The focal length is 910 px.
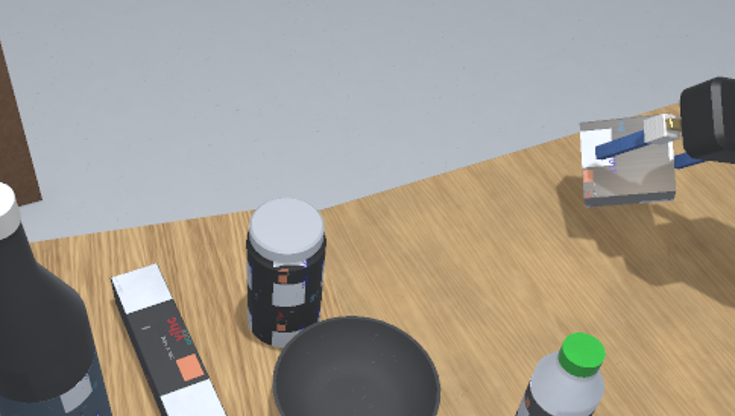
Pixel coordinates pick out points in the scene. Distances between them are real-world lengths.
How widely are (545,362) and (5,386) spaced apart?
384mm

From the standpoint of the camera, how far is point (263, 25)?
252.0cm

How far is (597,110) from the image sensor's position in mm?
2384

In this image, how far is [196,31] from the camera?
247.9cm

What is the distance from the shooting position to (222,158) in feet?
7.068

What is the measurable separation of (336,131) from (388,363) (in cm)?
150.7

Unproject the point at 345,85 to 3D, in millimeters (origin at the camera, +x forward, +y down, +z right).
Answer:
(2372, -313, -58)

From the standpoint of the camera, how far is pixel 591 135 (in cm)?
87.6

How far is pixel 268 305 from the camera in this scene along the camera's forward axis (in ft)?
2.458

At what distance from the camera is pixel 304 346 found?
76.9 centimetres

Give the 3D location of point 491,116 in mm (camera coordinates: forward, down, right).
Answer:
(2336, -227, 305)

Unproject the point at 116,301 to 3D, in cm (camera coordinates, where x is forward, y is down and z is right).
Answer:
(80.0, 8.3, -22.5)

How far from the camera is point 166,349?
739 millimetres

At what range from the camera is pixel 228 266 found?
85.3cm
